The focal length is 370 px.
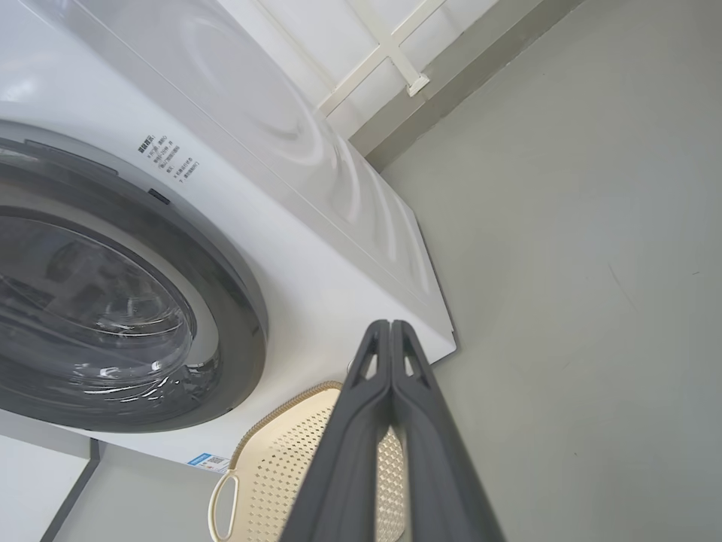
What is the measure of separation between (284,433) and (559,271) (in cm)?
51.9

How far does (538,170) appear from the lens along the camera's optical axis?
0.679 meters

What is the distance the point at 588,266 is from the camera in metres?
0.501

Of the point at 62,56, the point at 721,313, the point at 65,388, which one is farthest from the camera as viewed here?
the point at 65,388

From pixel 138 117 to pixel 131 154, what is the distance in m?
0.037

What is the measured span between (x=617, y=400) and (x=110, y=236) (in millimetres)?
546

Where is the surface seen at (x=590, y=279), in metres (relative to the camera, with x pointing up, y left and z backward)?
(-0.012, -0.316, -0.487)

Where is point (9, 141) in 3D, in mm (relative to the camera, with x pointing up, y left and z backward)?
(105, 284, -296)

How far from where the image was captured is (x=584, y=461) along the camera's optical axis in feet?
1.242

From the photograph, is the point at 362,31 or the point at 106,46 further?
the point at 362,31

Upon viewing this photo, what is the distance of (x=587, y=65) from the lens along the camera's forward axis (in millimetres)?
747

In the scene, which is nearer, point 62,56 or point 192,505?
point 62,56

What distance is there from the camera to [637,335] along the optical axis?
1.338 ft

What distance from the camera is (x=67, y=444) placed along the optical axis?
4.633 ft

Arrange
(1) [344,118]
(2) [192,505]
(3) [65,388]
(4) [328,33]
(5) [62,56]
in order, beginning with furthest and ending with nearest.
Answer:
1. (1) [344,118]
2. (4) [328,33]
3. (2) [192,505]
4. (3) [65,388]
5. (5) [62,56]

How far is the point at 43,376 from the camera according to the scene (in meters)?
0.534

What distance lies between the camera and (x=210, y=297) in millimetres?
400

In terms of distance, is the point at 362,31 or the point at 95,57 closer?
the point at 95,57

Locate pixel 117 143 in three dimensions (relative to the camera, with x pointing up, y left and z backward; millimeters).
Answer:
(113, 216, -330)

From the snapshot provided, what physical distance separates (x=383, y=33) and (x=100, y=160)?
888 mm

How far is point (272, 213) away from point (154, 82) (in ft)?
0.500

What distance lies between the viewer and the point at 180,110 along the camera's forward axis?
1.100ft

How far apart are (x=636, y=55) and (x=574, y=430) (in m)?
0.709
